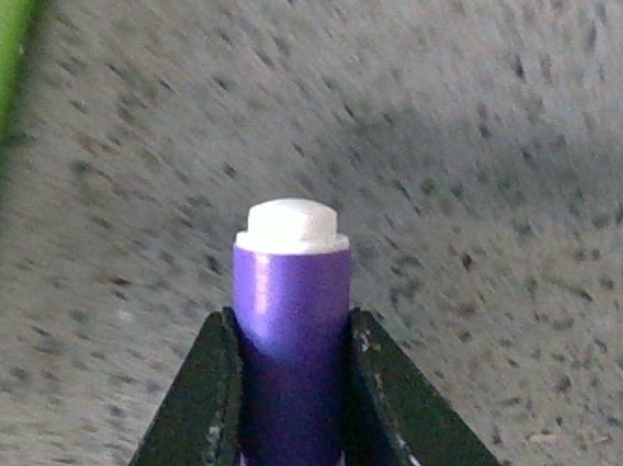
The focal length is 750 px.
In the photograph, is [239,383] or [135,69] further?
[135,69]

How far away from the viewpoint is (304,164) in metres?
0.120

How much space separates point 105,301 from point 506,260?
0.064 meters

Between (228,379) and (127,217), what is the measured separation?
4.5 centimetres

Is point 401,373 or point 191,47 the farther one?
point 191,47

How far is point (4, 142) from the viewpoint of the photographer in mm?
117

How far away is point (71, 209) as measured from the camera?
0.118 metres

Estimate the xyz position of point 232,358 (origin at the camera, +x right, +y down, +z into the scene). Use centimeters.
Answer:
(-0.9, 1.5, 8.7)

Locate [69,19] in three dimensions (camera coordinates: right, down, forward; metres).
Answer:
(-0.040, -0.035, 0.117)

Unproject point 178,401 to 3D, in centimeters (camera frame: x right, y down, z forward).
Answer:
(-1.5, 1.8, 8.1)

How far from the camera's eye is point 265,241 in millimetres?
90

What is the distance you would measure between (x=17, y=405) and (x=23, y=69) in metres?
0.055

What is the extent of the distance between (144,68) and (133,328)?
0.139ft

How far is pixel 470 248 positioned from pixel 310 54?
40mm

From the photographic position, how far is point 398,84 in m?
0.121

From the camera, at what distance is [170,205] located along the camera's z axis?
119mm

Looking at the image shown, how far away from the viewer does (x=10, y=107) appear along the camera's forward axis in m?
0.117

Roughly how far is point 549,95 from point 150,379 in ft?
0.256

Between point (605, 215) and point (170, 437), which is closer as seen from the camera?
point (170, 437)

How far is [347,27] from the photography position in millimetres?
120

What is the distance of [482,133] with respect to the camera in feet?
0.400
